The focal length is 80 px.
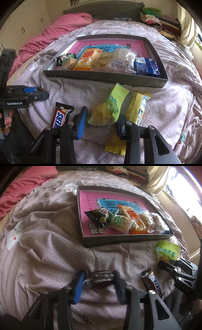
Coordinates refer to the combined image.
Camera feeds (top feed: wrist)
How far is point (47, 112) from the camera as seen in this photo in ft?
0.434

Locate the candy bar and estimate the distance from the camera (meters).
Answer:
(59, 117), 0.113 meters

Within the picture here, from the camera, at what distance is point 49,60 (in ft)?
0.860

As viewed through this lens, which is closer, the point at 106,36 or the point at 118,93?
the point at 118,93

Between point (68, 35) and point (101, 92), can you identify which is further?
point (68, 35)

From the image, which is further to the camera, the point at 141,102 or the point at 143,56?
the point at 143,56

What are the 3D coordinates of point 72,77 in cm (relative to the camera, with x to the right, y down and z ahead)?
(-5.9, -2.3, 16.2)

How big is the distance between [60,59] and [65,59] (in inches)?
1.06

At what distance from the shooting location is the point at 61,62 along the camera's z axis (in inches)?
7.32

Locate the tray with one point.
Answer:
(126, 80)

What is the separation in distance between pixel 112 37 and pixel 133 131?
31.7 cm

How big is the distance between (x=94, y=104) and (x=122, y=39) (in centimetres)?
26.9

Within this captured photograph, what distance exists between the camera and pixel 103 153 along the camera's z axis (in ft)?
0.283

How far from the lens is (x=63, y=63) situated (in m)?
0.174

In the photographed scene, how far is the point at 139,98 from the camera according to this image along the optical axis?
0.107m

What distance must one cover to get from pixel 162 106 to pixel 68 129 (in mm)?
148

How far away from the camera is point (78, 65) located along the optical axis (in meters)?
0.162

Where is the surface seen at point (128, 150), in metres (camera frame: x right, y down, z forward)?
(0.022, 0.048, 0.042)

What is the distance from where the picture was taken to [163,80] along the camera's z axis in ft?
0.330
